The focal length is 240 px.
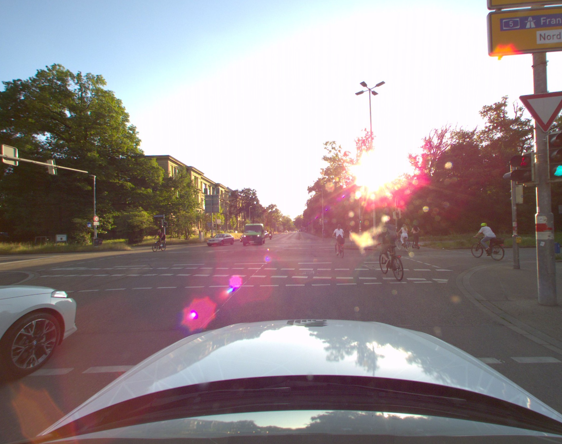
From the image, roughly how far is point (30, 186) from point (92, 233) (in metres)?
8.45

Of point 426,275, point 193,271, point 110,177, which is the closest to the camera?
point 426,275

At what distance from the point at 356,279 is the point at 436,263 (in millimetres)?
4796

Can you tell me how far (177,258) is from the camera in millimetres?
15200

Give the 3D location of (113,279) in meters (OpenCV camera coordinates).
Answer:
(-5.75, 1.98, 9.05)

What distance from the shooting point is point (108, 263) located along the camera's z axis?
14.2m

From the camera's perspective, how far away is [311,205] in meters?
45.9

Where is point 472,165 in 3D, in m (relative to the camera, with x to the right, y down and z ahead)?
(25.24, -7.32, 29.92)

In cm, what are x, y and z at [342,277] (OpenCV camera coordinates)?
(196, 173, 747)

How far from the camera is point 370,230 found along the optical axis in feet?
119

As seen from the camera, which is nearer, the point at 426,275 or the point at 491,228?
the point at 426,275

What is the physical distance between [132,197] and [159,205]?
14.4 ft

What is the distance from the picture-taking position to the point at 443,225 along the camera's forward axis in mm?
35575

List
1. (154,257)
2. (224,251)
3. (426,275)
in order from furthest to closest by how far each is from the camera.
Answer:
(224,251) > (154,257) > (426,275)

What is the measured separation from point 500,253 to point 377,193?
83.0ft

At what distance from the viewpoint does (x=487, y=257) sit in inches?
422

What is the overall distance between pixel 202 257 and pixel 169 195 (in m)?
27.5

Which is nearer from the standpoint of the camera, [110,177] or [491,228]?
[491,228]

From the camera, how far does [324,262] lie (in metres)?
11.1

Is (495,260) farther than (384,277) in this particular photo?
Yes

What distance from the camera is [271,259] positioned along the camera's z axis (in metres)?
13.1

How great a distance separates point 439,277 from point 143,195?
150ft

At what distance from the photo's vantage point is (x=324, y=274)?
814 centimetres
